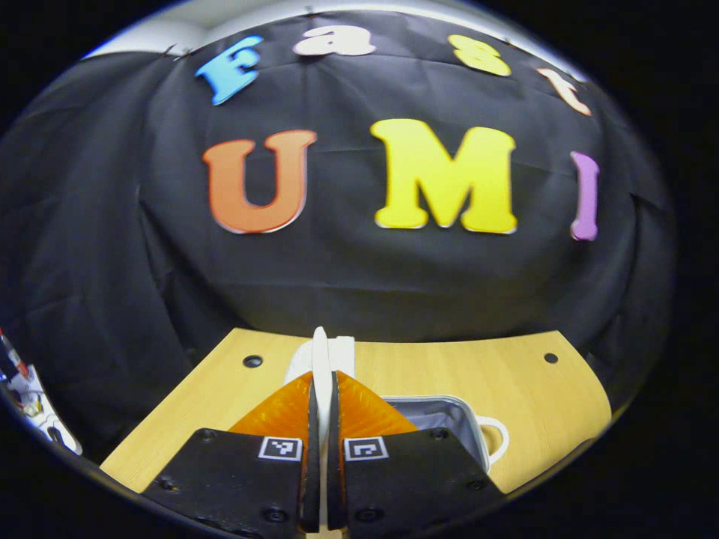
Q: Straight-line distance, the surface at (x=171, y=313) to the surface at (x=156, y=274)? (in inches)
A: Estimated: 5.7 inches.
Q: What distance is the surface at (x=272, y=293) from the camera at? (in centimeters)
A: Maybe 58.5 centimeters.
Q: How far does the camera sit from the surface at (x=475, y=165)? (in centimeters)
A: Roughly 44.8 centimeters.
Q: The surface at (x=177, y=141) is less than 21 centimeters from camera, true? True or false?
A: false
